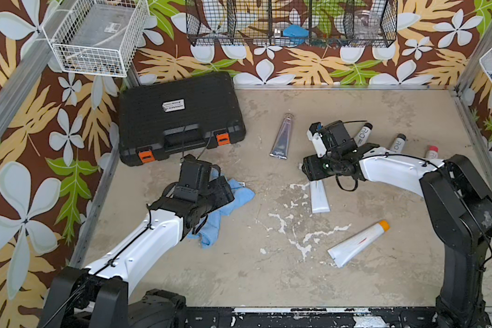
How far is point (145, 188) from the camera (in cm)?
98.1
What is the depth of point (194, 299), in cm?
80.1
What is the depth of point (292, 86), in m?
1.276
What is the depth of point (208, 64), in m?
1.199
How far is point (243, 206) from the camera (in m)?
0.939
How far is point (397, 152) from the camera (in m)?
1.031
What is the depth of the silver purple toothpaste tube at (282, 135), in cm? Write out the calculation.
Endpoints: (277, 158), (287, 112)
Physical size ≈ 15.8 cm
Apparent size = sqrt((287 - 277)^2 + (158 - 112)^2) = 47 px
Focal length ≈ 340 px
Distance = focal length * physical size / apparent size = 340 * 15.8 / 47 = 114.3 cm
